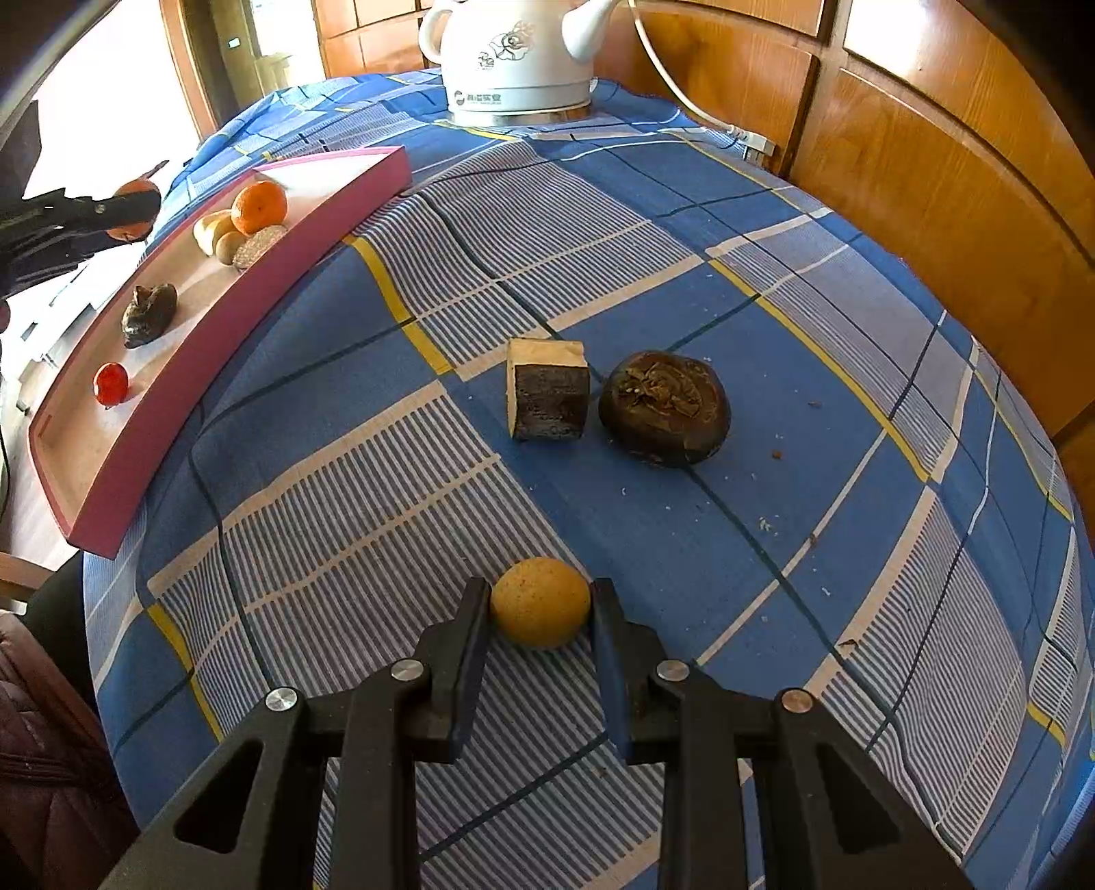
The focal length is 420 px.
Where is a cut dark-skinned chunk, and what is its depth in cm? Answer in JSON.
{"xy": [547, 397], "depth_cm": 12.2}
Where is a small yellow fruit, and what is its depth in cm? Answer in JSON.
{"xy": [540, 603], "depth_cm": 10.3}
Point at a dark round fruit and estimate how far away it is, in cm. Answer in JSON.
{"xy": [664, 407], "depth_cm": 12.8}
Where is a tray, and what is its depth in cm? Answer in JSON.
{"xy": [204, 341], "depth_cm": 14.0}
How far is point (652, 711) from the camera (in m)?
0.07
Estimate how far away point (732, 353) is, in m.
0.17
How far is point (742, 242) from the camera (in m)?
0.20
